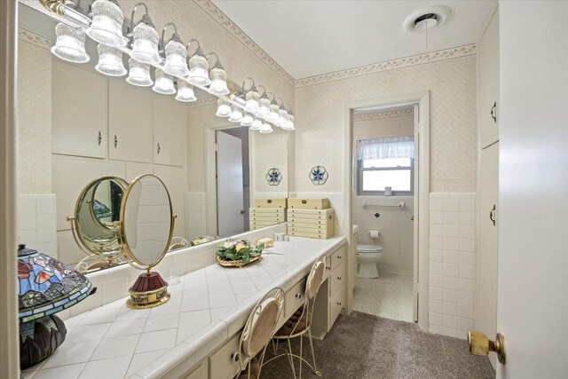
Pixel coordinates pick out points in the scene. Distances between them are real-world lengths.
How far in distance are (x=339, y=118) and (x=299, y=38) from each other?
2.79ft

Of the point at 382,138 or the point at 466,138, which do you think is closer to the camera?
the point at 466,138

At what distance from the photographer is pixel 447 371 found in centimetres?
175

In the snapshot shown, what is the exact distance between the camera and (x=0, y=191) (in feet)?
0.95

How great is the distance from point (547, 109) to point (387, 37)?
199 cm

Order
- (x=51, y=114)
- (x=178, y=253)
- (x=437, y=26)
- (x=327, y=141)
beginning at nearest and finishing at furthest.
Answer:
(x=51, y=114)
(x=178, y=253)
(x=437, y=26)
(x=327, y=141)

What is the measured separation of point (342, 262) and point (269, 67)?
6.30 ft

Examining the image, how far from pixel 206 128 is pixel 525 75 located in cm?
146

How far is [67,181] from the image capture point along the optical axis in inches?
37.7

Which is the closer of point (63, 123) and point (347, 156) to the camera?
point (63, 123)

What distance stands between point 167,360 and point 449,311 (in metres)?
2.34

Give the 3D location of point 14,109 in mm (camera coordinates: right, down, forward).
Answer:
(-326, -97, 310)

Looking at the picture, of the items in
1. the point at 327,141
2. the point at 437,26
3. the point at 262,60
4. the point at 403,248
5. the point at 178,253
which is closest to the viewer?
the point at 178,253

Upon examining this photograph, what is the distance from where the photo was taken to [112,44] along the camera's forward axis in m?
1.05

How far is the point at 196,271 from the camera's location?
1.45 meters

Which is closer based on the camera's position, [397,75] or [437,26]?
[437,26]

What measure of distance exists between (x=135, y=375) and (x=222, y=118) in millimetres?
1473

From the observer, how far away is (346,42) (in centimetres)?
206

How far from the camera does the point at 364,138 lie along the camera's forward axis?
3.89 meters

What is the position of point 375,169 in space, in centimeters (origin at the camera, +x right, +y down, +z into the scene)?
(141, -30, 392)

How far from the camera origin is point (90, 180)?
3.35 ft

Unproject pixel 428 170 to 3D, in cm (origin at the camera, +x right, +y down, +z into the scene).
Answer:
(125, -16, 221)

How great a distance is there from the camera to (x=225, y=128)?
1.80 meters
